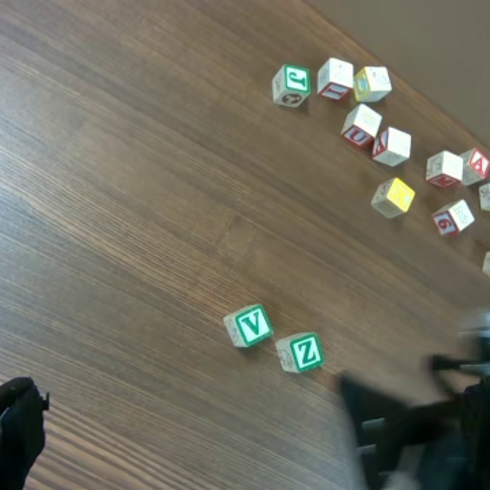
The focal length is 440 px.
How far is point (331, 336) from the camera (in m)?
0.45
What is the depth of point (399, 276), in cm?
49.9
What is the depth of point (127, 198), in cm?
40.4
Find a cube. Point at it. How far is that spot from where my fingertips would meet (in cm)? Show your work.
Where the fingertips would meet: at (255, 403), depth: about 9.5 cm
Cube: at (300, 347), depth: about 40.5 cm
Forward = object depth - fingertip depth = 40.5 - 9.5 = 31.0 cm
Right of the fingertips: about 3.8 cm
Down from the fingertips: about 5.9 cm
Total distance = sqrt(forward^2 + right^2 + down^2) = sqrt(31.0^2 + 3.8^2 + 5.9^2) = 31.8 cm
